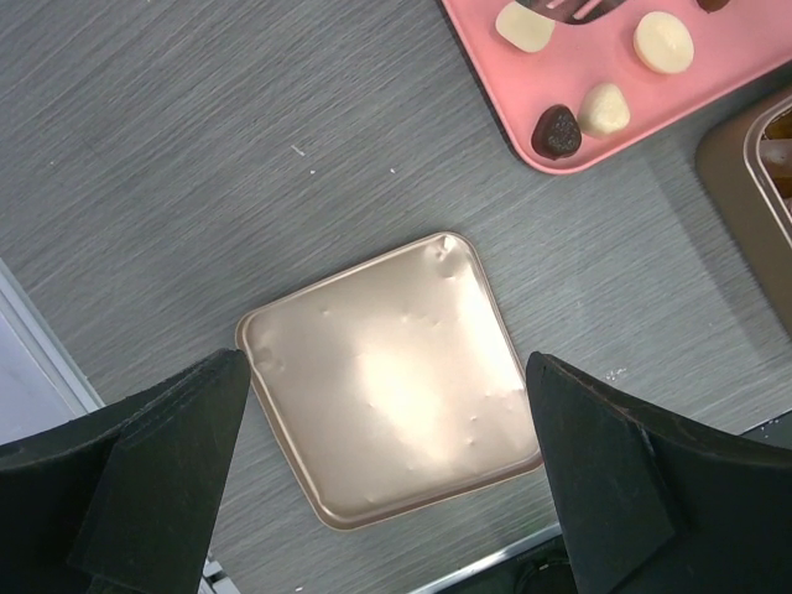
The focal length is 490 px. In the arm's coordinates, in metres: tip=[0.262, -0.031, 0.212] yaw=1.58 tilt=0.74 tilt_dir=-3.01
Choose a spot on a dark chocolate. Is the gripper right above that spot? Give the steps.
Dark chocolate: at (557, 139)
Going straight down, the gripper lands at: (421, 286)
Gap right in the picture ≈ 0.085 m
Gap up in the picture ≈ 0.095 m
Picture right, in the arm's axes = (cos(yaw), sin(yaw)) = (cos(1.58), sin(1.58)) = (-0.009, 1.000)
Picture up, in the arm's axes = (-sin(yaw), cos(yaw)) = (-1.000, -0.009)
Move = gap right * picture right + gap up * picture up = 0.085 * (-0.009, 1.000) + 0.095 * (-1.000, -0.009) = (-0.096, 0.084) m
New position = tip + move = (0.262, -0.031) + (-0.096, 0.084) = (0.166, 0.053) m
Length of the move = sqrt((-0.096)^2 + 0.084^2) = 0.128 m
Lined up (within 0.02 m)? 0.128 >= 0.02, so no
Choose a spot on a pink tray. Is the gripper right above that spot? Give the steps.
Pink tray: at (744, 40)
Going straight down, the gripper lands at: (421, 286)
Gap right in the picture ≈ 0.197 m
Gap up in the picture ≈ 0.154 m
Picture right, in the arm's axes = (cos(yaw), sin(yaw)) = (cos(1.58), sin(1.58)) = (-0.009, 1.000)
Picture up, in the arm's axes = (-sin(yaw), cos(yaw)) = (-1.000, -0.009)
Move = gap right * picture right + gap up * picture up = 0.197 * (-0.009, 1.000) + 0.154 * (-1.000, -0.009) = (-0.156, 0.196) m
New position = tip + move = (0.262, -0.031) + (-0.156, 0.196) = (0.106, 0.165) m
Length of the move = sqrt((-0.156)^2 + 0.196^2) = 0.251 m
Lined up (within 0.02 m)? 0.251 >= 0.02, so no
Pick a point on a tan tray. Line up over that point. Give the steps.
Tan tray: at (389, 383)
Going straight down, the gripper lands at: (421, 286)
Gap right in the picture ≈ -0.024 m
Gap up in the picture ≈ -0.072 m
Picture right, in the arm's axes = (cos(yaw), sin(yaw)) = (cos(1.58), sin(1.58)) = (-0.009, 1.000)
Picture up, in the arm's axes = (-sin(yaw), cos(yaw)) = (-1.000, -0.009)
Move = gap right * picture right + gap up * picture up = -0.024 * (-0.009, 1.000) + (-0.072) * (-1.000, -0.009) = (0.072, -0.023) m
New position = tip + move = (0.262, -0.031) + (0.072, -0.023) = (0.334, -0.054) m
Length of the move = sqrt(0.072^2 + (-0.023)^2) = 0.076 m
Lined up before moving (within 0.02 m)? 0.076 >= 0.02, so no
